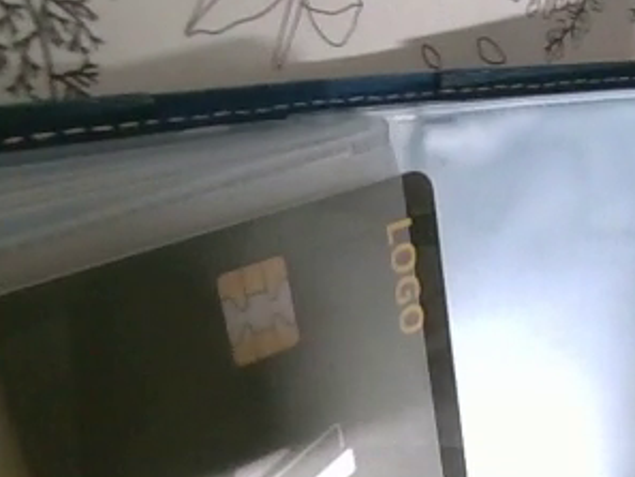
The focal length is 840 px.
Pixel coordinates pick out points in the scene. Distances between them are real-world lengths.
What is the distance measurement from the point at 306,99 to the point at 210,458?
0.049m

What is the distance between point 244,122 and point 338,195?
1.5 centimetres

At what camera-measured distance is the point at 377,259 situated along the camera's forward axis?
0.344 feet

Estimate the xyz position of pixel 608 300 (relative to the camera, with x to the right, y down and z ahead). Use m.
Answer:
(0.046, 0.010, 0.127)

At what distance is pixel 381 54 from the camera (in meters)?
0.121

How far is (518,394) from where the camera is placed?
0.124 metres

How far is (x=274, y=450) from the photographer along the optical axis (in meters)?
0.099

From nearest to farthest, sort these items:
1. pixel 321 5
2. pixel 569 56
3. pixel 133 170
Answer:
pixel 133 170
pixel 321 5
pixel 569 56

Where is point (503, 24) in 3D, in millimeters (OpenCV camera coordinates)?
(30, -34, 135)

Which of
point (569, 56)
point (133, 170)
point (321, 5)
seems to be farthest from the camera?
point (569, 56)

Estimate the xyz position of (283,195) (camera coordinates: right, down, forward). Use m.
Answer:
(-0.004, -0.005, 0.097)

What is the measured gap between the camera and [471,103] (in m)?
0.118

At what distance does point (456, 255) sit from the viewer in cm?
11.6

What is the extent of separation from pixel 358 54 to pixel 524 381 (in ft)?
0.177

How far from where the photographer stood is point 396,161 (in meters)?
0.108

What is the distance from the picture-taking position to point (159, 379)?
0.090 m

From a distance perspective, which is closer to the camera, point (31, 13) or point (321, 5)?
point (31, 13)

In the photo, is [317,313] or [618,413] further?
[618,413]

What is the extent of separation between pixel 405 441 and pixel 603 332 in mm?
40

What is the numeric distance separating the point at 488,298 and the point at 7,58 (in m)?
0.068

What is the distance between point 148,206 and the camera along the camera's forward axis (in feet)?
0.292
